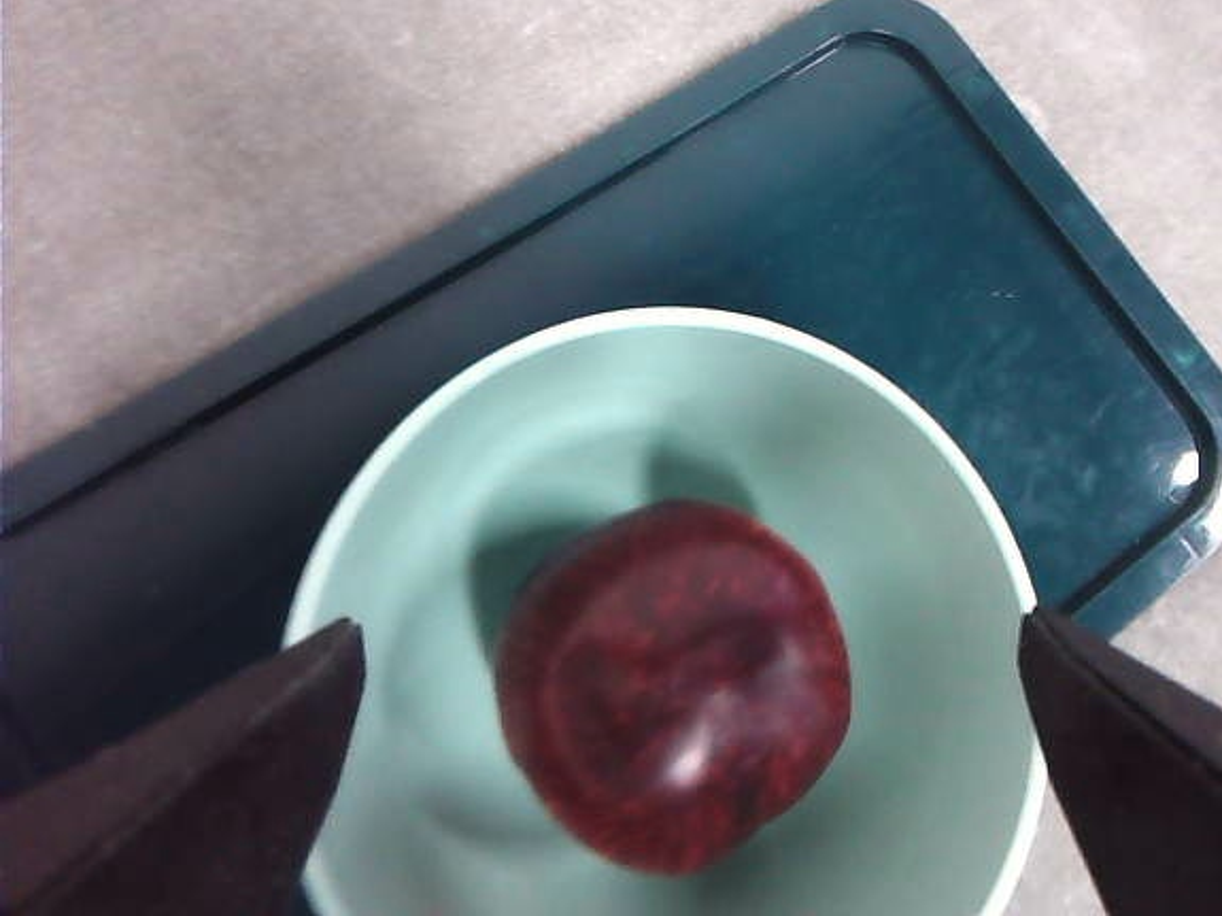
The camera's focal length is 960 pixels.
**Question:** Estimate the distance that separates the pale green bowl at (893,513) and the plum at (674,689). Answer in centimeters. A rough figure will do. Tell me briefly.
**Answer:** Approximately 5 cm.

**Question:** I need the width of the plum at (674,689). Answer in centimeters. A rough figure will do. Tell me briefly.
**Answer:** Maybe 6 cm.

